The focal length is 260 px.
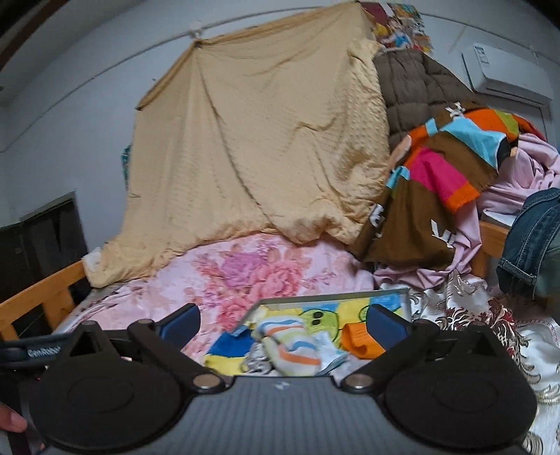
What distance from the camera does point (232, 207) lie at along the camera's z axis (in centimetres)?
85.4

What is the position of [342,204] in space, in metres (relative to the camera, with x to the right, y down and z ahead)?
(0.176, -0.114, 0.756)

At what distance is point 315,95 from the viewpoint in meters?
0.935

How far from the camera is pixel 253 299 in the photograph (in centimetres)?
65.8

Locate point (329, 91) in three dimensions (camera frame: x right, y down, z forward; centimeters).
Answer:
(18.4, -61.0, 90.5)

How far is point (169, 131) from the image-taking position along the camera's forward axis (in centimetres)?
106.0

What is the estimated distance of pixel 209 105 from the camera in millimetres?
1003

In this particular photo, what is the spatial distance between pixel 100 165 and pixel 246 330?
137.9cm

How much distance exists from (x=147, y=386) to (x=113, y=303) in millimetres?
713

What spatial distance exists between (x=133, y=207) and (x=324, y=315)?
993mm

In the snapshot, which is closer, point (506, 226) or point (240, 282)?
point (506, 226)

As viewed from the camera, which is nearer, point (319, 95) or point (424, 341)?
point (424, 341)

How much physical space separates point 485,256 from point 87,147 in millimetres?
1898

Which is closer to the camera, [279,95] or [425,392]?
[425,392]

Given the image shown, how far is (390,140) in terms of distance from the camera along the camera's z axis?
66.6 centimetres

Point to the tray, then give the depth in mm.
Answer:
(333,298), 546 mm

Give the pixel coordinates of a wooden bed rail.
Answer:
[42, 294]

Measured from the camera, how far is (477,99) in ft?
1.998

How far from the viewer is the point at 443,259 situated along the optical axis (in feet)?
1.354
